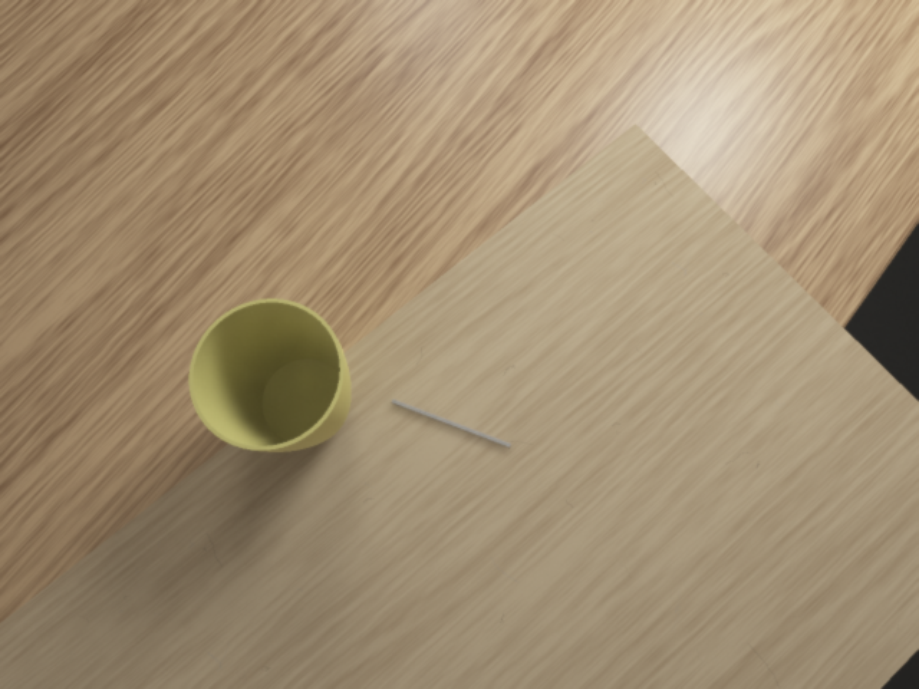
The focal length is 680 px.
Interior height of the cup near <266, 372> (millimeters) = 82
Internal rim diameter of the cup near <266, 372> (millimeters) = 71
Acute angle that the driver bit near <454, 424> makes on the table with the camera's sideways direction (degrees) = 21
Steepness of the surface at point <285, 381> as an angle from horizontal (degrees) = 0
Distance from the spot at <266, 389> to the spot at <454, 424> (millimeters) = 116
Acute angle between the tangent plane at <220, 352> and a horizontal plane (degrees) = 85
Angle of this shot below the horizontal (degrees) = 76
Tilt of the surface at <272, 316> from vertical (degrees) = 5
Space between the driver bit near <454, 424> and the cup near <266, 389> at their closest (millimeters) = 24
